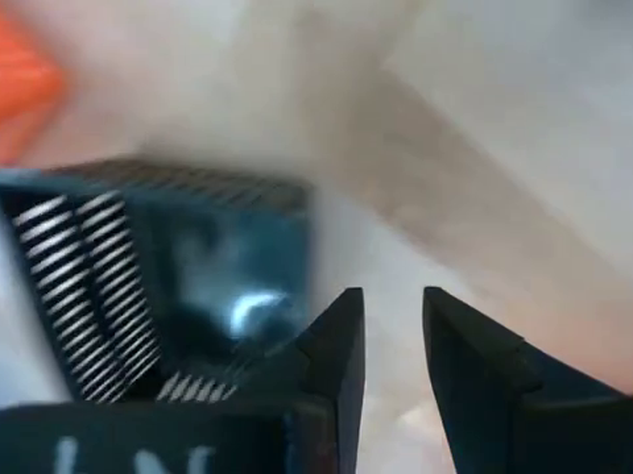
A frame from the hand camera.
- how much do we shift the wrist sideways to center the fingers on the black basket at <162, 248>
A. 10.2 cm right B. 10.2 cm left
- B. 10.2 cm left
- Find the distance between the black basket at <162, 248> and the camera.
A. 13.0 cm B. 46.1 cm C. 30.3 cm D. 19.9 cm
- D. 19.9 cm
